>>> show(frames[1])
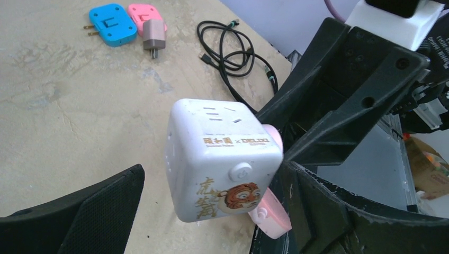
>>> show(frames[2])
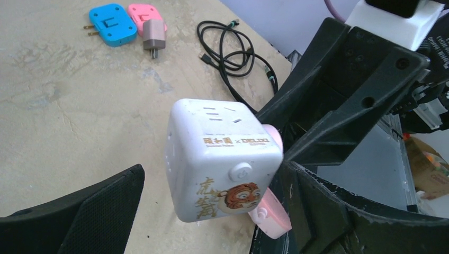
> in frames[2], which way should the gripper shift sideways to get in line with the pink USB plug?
left
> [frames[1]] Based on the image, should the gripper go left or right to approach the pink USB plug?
left
